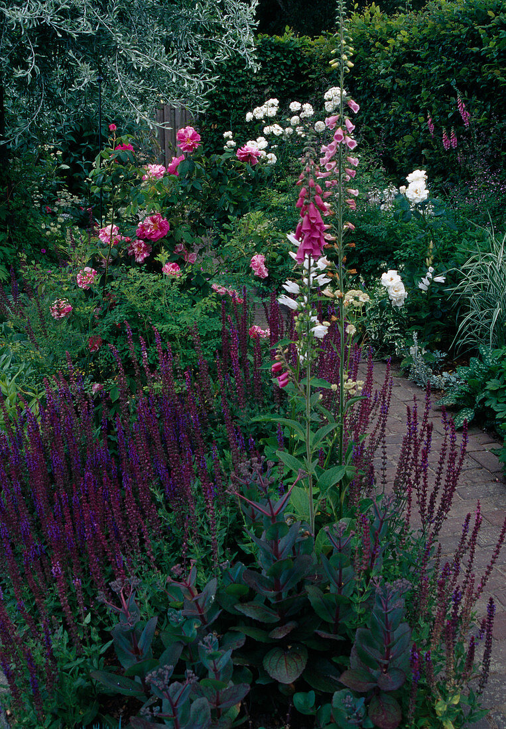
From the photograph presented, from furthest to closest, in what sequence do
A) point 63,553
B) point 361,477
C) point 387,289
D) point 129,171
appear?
point 387,289 → point 129,171 → point 361,477 → point 63,553

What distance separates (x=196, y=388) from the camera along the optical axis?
2.89 meters

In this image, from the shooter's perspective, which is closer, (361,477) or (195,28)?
(361,477)

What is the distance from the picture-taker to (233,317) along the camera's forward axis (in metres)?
3.69

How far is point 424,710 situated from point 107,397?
2.38 metres

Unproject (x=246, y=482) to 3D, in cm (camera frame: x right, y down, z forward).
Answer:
(-2, 35, 174)

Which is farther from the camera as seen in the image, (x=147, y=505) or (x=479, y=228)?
(x=479, y=228)

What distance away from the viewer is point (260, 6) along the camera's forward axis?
17.0 meters

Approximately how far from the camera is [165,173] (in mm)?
3807

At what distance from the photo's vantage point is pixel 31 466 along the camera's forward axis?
233cm

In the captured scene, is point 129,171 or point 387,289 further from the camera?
point 387,289

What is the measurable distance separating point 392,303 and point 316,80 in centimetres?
802

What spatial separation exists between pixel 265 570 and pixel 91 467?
0.99 meters

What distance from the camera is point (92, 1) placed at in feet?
17.2

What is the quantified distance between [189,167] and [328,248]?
5.23ft

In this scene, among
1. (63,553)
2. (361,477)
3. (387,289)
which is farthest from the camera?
(387,289)

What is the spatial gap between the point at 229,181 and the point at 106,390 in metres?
1.61

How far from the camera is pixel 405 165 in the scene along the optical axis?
27.1ft

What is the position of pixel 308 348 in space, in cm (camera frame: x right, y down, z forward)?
(18, -5, 192)

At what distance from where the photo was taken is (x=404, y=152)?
8250 mm

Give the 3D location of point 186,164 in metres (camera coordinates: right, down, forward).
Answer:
(-0.41, -1.24, 3.59)

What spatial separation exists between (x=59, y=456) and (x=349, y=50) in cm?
190

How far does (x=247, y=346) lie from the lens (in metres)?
3.52
